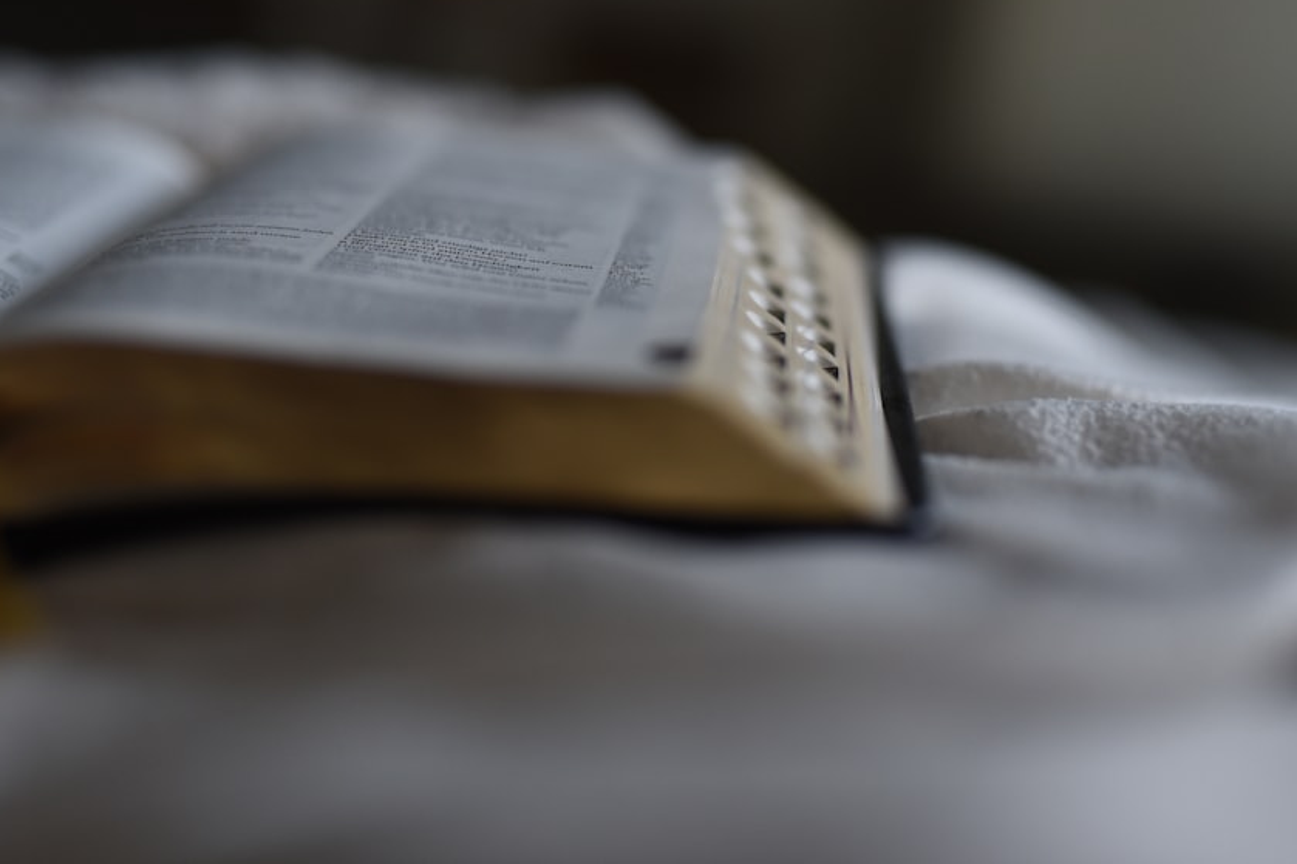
Tell me how far into the scene the book page located at 425,261 sits, measured from the camera. Report lengths in inches. Answer in JSON.
Answer:
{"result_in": 14.5}
